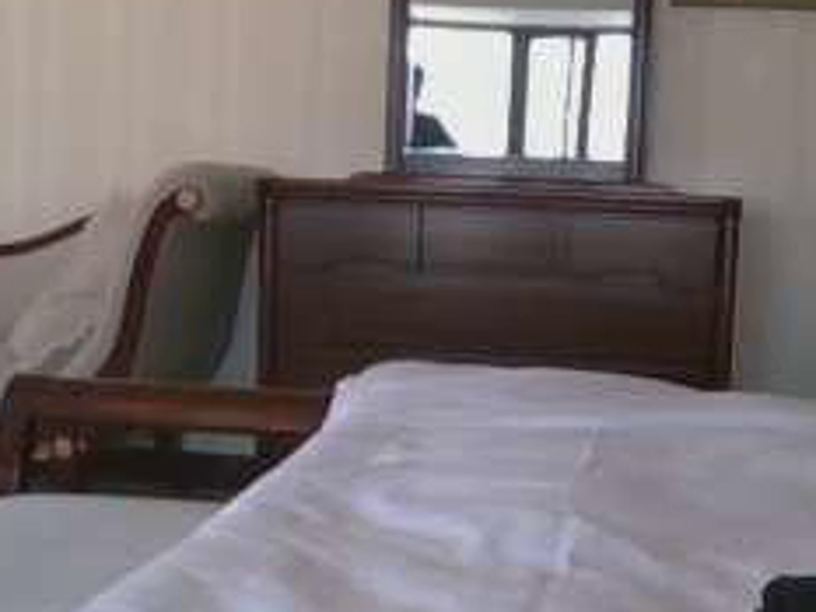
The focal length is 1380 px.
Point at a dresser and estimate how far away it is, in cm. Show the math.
Location: (383, 264)
Edge pixels: (260, 281), (733, 281)
Size in the image = 733 - 260 = 473 px
True size: about 111.8 cm
Distance from the camera = focal length * true size / size in the image = 1380 * 111.8 / 473 = 326.2 cm
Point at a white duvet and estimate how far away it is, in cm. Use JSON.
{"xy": [506, 568], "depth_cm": 90.7}
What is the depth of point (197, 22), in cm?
371.2
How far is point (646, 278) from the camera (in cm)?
322.0
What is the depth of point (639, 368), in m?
3.246
